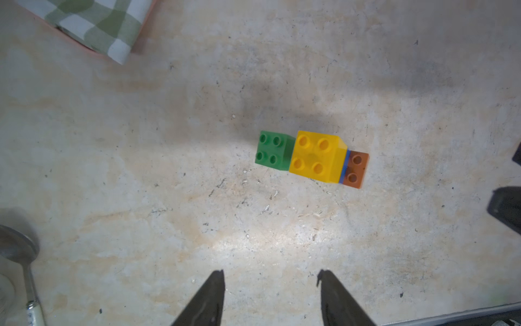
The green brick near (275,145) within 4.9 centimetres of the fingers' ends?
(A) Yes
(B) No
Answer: B
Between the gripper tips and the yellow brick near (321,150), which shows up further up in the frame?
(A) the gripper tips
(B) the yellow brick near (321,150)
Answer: B
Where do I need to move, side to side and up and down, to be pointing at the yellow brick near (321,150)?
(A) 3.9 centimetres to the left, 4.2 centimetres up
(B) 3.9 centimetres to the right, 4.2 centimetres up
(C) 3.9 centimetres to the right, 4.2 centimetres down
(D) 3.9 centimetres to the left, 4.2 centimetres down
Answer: B
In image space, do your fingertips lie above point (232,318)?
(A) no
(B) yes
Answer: B
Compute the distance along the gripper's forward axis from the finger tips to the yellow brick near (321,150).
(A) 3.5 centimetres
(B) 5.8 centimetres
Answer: B
